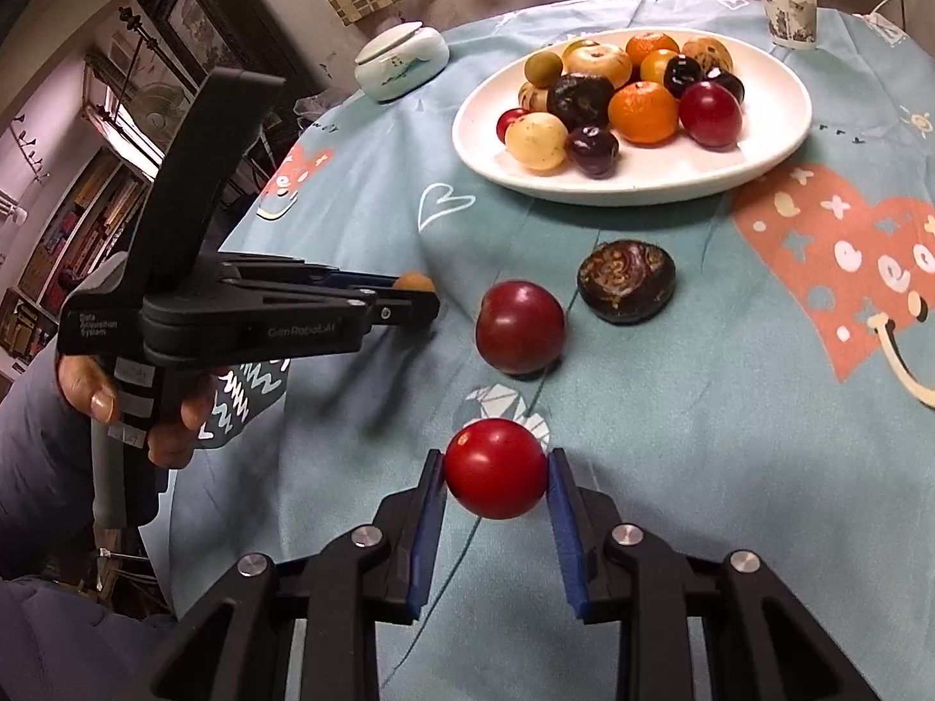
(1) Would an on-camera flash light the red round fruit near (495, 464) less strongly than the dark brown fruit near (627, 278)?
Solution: no
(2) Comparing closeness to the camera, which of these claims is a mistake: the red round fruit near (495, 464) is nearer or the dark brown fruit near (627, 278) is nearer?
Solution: the dark brown fruit is nearer
